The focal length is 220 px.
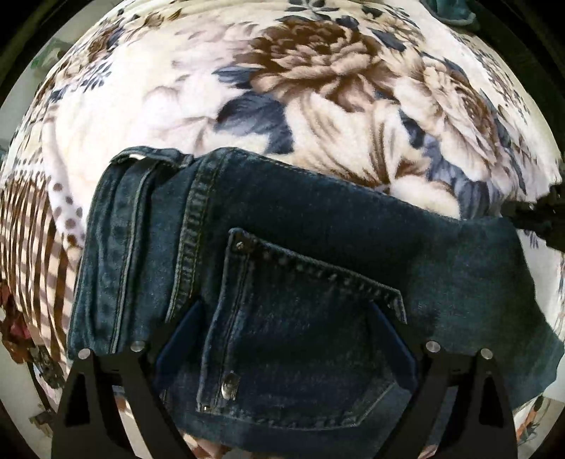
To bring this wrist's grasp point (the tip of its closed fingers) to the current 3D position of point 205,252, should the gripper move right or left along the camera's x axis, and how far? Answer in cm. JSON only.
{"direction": "left", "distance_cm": 3.7}

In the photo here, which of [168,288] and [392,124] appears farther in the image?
[392,124]

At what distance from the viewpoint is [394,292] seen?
0.347ft

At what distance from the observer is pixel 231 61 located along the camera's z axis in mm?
138

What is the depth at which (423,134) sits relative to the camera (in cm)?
13.7

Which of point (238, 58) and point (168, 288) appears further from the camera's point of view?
point (238, 58)

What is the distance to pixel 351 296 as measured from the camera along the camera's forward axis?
0.10 metres

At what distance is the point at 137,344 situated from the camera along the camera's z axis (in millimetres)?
63

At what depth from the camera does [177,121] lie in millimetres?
128

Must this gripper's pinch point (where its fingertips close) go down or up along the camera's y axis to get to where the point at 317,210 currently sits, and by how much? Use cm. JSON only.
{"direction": "up", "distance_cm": 4.8}

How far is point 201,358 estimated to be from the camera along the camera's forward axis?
0.304ft

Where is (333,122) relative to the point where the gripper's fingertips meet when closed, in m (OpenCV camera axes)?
(0.034, -0.117, 0.002)

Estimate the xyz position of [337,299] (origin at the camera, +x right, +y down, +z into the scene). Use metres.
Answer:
(0.026, 0.030, 0.103)

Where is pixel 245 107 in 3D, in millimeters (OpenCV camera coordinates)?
(-28, -95, 133)

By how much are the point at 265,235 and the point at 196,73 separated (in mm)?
162

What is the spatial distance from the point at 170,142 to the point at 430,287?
0.19 m

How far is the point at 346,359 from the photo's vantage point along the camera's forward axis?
0.334 ft

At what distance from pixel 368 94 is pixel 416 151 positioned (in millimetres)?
61

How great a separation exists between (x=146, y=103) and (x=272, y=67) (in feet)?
0.37

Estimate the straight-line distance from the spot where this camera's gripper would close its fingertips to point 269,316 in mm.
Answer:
33

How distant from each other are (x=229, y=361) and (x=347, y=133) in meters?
0.16

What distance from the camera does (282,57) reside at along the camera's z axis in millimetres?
141

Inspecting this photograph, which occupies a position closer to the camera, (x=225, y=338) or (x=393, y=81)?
(x=225, y=338)

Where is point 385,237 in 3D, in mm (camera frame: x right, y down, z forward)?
(51, -1, 102)

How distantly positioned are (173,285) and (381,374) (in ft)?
0.42
